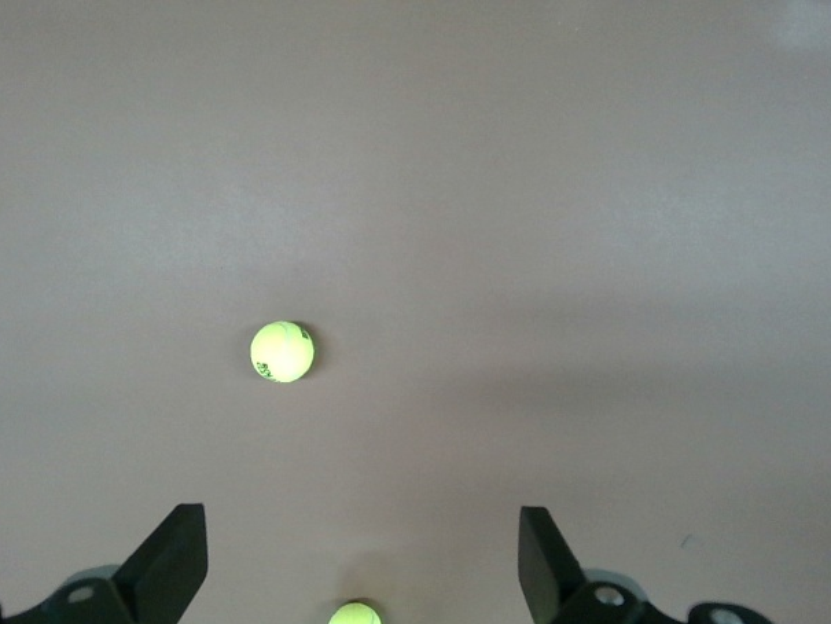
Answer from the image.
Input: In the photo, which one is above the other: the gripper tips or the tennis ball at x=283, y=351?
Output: the tennis ball at x=283, y=351
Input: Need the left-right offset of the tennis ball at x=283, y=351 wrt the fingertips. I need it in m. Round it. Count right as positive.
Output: -0.11
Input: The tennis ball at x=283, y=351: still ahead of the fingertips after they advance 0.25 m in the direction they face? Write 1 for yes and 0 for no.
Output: 1
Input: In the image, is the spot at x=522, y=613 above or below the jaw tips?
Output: below
